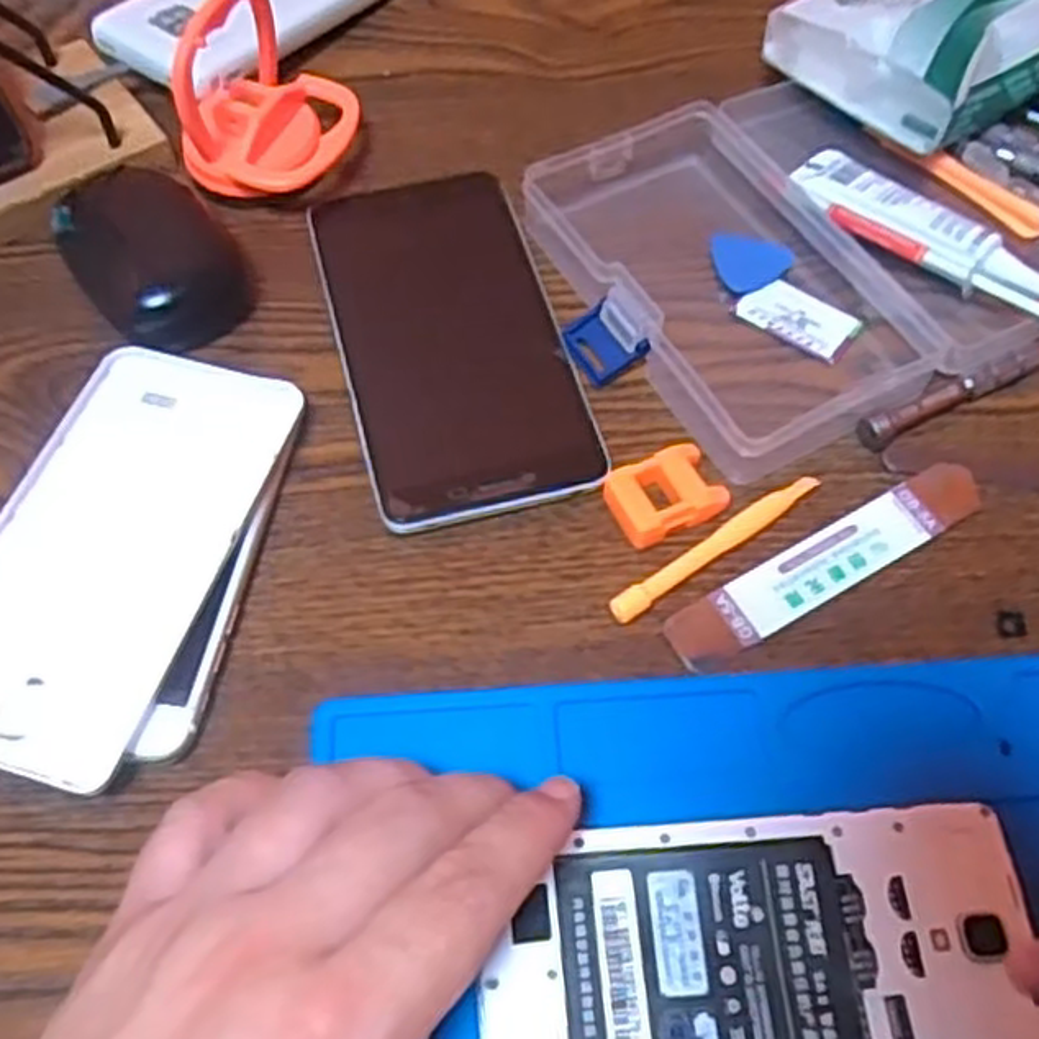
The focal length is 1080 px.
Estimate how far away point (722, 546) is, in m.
0.339
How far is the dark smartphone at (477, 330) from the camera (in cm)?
38.4
